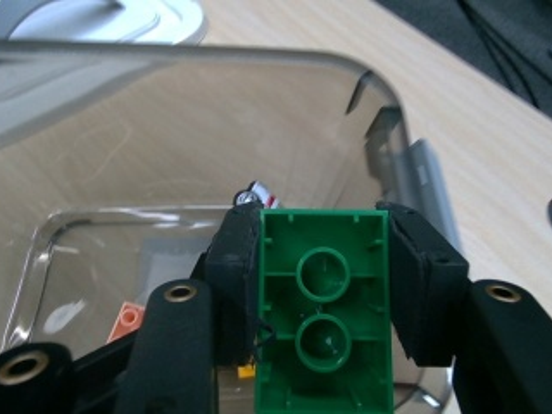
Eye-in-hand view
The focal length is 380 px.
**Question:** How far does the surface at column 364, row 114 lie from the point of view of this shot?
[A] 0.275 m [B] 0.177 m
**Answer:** [B] 0.177 m

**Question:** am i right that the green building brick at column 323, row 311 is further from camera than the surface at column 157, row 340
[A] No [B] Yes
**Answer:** [B] Yes

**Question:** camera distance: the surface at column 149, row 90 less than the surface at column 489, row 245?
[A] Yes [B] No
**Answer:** [B] No

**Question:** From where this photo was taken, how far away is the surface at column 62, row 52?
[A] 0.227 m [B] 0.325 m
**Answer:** [B] 0.325 m

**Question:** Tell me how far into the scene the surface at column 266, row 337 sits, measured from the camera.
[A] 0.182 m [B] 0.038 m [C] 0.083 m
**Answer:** [C] 0.083 m

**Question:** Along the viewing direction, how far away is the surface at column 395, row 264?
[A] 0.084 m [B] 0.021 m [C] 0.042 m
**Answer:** [A] 0.084 m

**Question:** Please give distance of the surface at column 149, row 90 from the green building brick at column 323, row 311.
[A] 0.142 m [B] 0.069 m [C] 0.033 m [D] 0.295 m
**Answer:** [D] 0.295 m

